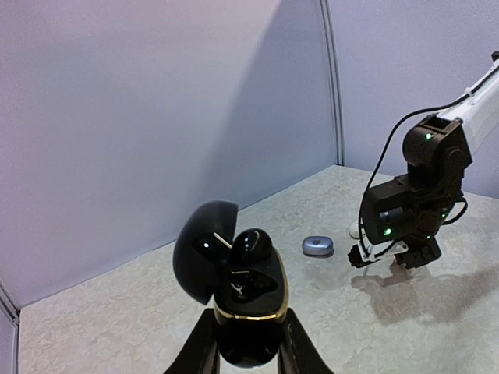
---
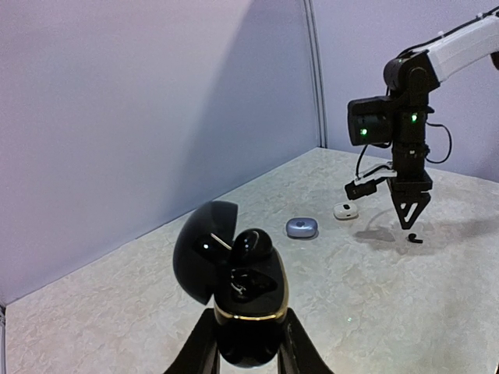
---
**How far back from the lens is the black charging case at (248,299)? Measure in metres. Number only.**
0.071

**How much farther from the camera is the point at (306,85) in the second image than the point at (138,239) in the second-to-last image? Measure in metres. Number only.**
0.326

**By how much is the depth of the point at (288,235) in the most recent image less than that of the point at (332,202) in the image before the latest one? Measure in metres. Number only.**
0.188

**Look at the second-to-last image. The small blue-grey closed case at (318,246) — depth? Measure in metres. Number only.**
0.499

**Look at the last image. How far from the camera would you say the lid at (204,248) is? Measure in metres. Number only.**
0.077

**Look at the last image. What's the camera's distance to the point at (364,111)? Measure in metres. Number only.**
0.353

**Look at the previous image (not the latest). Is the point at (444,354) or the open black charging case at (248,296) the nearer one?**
open black charging case at (248,296)

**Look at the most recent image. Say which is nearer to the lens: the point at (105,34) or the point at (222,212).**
point at (222,212)

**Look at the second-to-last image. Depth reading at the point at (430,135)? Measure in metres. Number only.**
0.253

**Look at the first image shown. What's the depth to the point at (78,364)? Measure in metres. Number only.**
0.294

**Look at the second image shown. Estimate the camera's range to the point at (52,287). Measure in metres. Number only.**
0.437

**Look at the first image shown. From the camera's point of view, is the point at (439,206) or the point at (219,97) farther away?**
point at (219,97)

